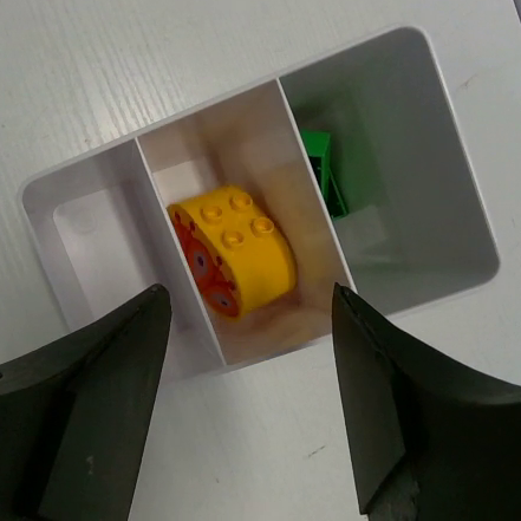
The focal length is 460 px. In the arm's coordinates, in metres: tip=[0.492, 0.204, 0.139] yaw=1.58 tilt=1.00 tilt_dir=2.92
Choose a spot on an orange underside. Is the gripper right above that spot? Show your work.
Orange underside: pixel (236, 247)
Going straight down, the gripper lands at: (210, 290)
Error right in the image ≈ 0.008 m
Error up in the image ≈ 0.019 m
Image right, in the arm's axes = (cos(yaw), sin(yaw)) = (cos(1.58), sin(1.58)) = (-0.009, 1.000)
Image up, in the arm's axes = (-sin(yaw), cos(yaw)) = (-1.000, -0.009)
Move = error right × image right + error up × image up = 0.008 × (-0.009, 1.000) + 0.019 × (-1.000, -0.009) = (-0.019, 0.008) m
Target = tip + move = (0.492, 0.204) + (-0.019, 0.008) = (0.473, 0.212) m
Distance to move = √((-0.019)² + 0.008²) = 0.021 m
Lined up (within 0.02 m)? 0.021 ≥ 0.02, so no
